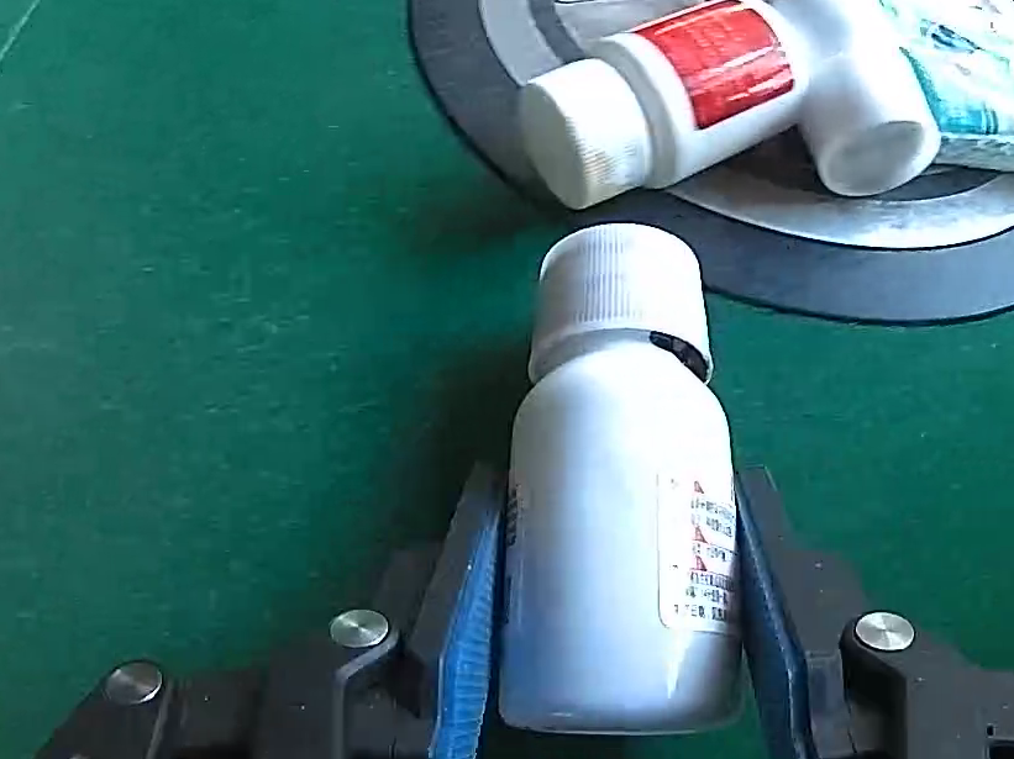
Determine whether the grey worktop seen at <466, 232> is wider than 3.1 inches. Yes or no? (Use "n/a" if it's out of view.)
n/a

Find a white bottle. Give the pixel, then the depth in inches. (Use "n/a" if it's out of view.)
<620, 505>, 3.7 inches

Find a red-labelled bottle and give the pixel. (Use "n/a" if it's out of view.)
<698, 82>

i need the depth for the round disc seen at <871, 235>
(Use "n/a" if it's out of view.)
about 6.8 inches

